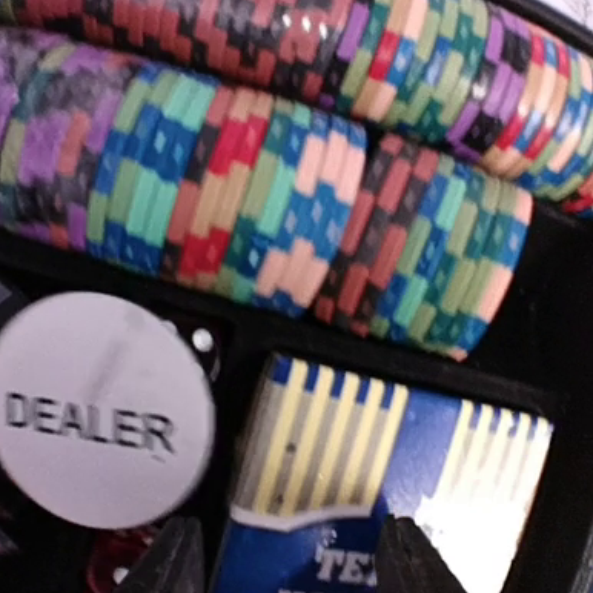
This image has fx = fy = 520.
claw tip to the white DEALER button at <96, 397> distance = 1.8 in
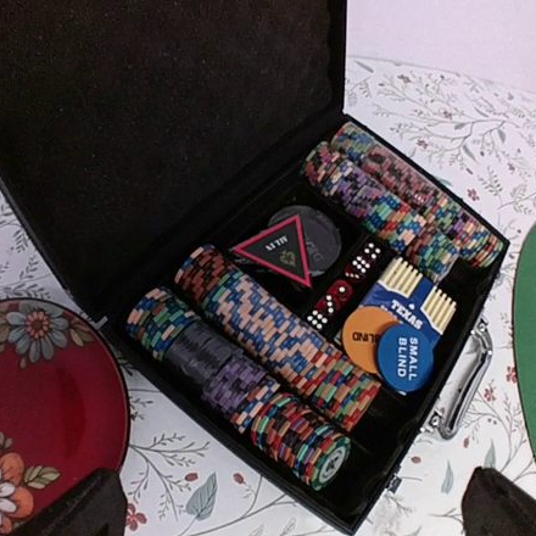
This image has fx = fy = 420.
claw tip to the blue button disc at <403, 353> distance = 8.0 in
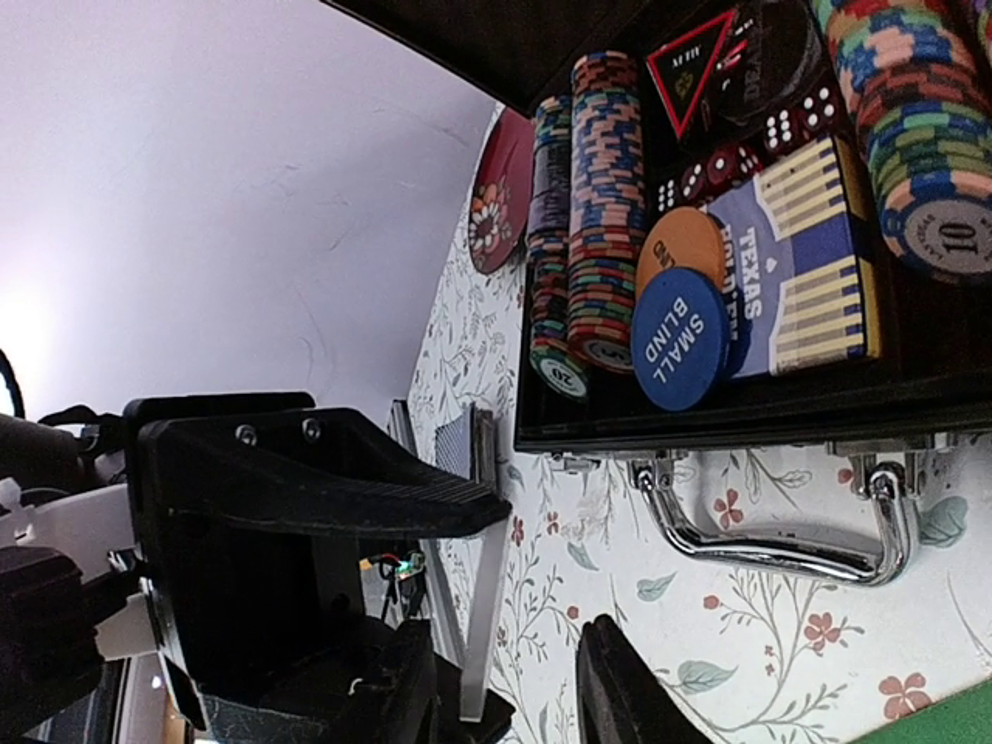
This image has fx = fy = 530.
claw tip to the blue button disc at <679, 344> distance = 4.4 in
